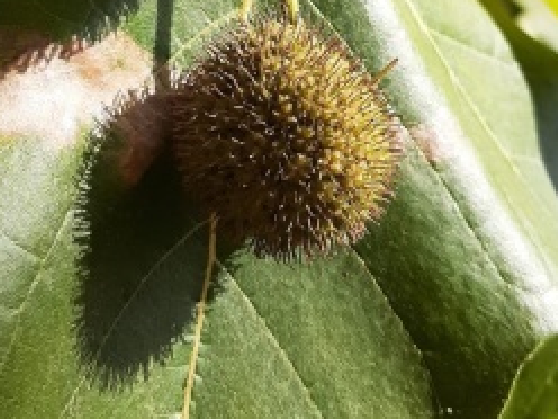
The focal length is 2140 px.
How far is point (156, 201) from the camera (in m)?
0.26
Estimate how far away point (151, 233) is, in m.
0.25
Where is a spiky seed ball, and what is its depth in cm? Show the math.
Position in the image: (284, 138)
Edge pixels: (217, 41), (354, 239)
Apparent size = sqrt((354 - 217)^2 + (239 - 41)^2) = 241 px
True size ≈ 2.8 cm
Distance = focal length * true size / apparent size = 2140 * 2.8 / 241 = 24.9 cm
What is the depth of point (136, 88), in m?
0.26
